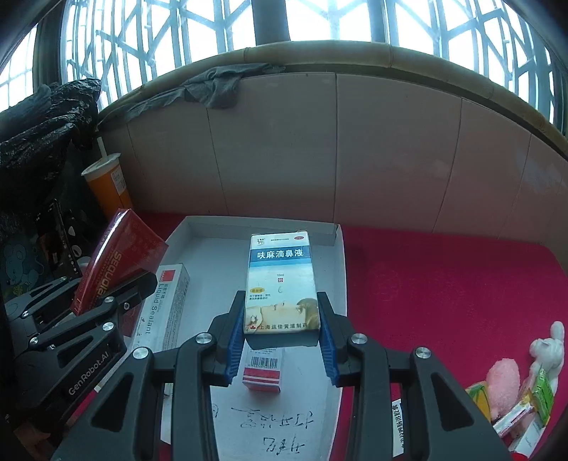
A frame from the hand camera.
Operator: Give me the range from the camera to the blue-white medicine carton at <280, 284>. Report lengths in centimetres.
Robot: 11.1
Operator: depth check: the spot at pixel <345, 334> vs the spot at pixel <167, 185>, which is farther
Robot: spot at pixel <167, 185>
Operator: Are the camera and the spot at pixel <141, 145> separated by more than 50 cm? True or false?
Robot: false
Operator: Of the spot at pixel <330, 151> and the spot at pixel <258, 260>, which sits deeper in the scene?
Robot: spot at pixel <330, 151>
